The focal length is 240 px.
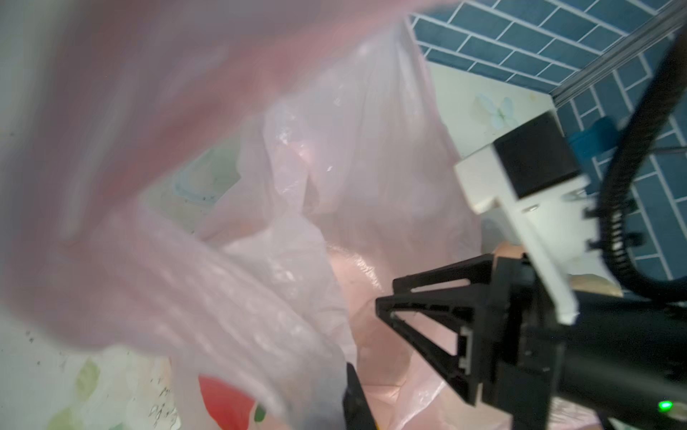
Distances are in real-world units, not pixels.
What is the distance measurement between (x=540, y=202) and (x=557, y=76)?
2.464 feet

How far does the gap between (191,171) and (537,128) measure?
31.5 cm

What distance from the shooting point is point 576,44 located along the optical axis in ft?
1.71

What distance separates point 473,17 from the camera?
0.45 meters

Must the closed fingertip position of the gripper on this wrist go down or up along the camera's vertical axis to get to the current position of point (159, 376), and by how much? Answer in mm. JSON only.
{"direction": "down", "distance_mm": 77}

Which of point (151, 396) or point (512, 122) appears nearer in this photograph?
point (151, 396)

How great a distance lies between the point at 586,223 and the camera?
4.58 inches

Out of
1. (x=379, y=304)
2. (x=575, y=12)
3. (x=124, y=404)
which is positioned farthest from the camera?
(x=575, y=12)

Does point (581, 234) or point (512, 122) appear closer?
point (581, 234)

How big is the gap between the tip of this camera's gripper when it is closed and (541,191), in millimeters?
121

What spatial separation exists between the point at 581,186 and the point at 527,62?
0.65 metres

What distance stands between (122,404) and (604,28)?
0.95 meters

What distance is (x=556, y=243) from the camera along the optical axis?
12.0 cm

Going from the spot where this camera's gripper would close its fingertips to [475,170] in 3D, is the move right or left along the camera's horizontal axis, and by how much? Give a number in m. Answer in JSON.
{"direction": "right", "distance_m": 0.072}

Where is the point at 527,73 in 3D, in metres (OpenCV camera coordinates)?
(0.466, -0.360, 0.582)

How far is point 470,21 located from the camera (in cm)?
45.5

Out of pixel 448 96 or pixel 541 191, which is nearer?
pixel 541 191

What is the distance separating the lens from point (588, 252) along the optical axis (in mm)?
118

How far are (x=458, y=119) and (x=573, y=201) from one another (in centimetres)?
42.7

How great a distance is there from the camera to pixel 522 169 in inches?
4.50

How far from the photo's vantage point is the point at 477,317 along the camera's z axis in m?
0.13

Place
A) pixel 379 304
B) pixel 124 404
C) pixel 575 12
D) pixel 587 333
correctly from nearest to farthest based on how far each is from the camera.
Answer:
pixel 587 333 < pixel 379 304 < pixel 124 404 < pixel 575 12

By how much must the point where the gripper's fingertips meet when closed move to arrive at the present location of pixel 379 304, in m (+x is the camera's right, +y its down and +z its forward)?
(0.036, 0.001, 0.093)

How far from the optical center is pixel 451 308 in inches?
5.74

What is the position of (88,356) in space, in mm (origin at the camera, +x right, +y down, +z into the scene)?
(-224, 104, 217)

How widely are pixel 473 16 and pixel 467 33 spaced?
0.103 ft

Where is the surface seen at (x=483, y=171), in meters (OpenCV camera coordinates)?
(0.074, -0.028, 0.120)
